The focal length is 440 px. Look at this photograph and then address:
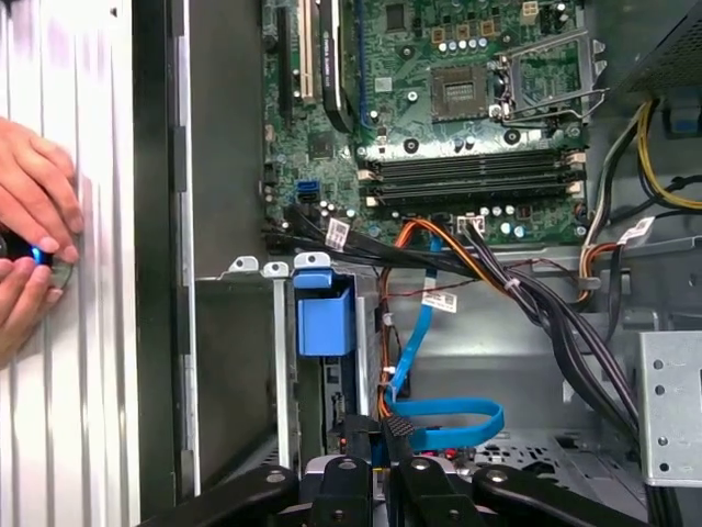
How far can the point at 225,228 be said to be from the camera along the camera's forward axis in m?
0.273

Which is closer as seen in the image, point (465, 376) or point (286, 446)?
point (286, 446)

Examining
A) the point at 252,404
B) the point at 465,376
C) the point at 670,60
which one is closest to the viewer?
the point at 670,60

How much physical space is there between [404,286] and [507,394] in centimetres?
12.7

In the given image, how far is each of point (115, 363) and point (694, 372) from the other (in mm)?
428

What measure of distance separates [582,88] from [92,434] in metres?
0.505

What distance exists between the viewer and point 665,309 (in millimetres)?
218

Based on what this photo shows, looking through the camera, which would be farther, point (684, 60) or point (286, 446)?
point (684, 60)

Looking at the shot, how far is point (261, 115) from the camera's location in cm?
36.0

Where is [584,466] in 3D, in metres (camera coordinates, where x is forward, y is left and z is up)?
(0.280, -0.153, -0.128)

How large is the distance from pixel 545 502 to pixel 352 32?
31.0 cm

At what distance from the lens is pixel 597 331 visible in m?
0.260

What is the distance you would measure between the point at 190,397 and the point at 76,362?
281 millimetres

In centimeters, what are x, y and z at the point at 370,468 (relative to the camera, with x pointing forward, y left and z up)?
(11.7, -0.6, -5.3)

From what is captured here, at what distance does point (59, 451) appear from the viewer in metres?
0.413

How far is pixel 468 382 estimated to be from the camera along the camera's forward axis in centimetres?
34.5

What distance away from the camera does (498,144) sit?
0.329 meters

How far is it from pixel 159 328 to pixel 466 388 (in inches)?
9.51

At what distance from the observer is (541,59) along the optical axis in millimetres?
323

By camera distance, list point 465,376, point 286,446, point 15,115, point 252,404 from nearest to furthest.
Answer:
point 286,446
point 252,404
point 465,376
point 15,115

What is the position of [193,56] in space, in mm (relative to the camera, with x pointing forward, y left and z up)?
(231, 83, 114)

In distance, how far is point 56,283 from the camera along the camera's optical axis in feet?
1.333

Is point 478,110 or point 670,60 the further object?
point 478,110
